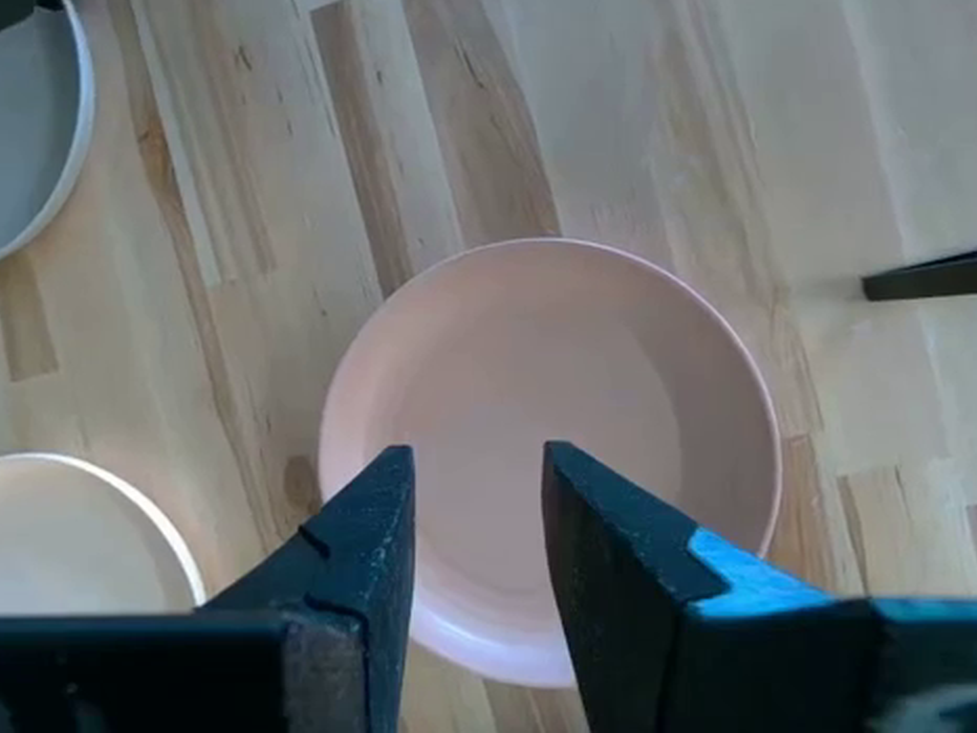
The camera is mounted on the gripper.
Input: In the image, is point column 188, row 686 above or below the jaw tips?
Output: below
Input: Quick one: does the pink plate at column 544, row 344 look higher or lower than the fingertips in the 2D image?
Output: higher
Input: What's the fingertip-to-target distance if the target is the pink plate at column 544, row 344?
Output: 0.214 m
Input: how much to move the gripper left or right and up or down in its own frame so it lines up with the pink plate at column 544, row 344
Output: right 0.048 m, then down 0.050 m
